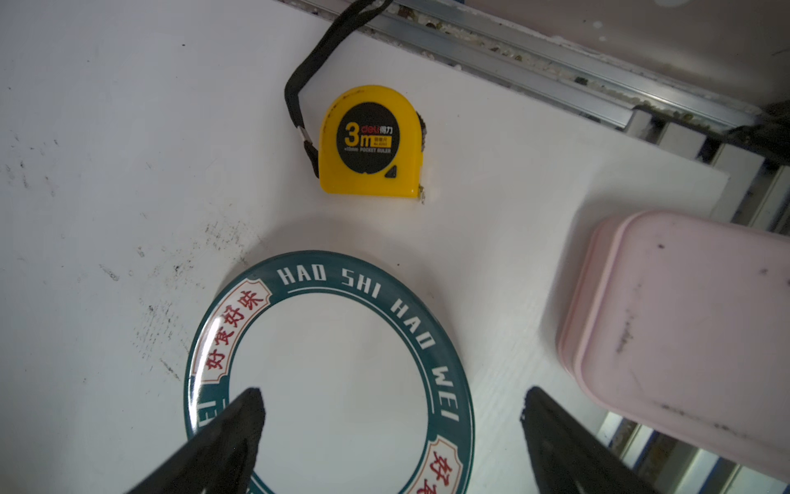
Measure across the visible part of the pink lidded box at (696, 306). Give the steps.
Actual size ~ 8.6 cm
Edge pixels: (667, 435), (716, 222)
Size in the image = sqrt((716 - 667)**2 + (435 - 222)**2) = 219 px
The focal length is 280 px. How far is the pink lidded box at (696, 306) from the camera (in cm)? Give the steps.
Distance = focal length * actual size / size in the image = 280 * 8.6 / 219 = 11.0 cm
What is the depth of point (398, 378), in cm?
17.0
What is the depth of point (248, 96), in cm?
18.9
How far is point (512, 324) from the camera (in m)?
0.157
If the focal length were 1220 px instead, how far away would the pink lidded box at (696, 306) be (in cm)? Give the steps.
Distance = focal length * actual size / size in the image = 1220 * 8.6 / 219 = 47.9 cm
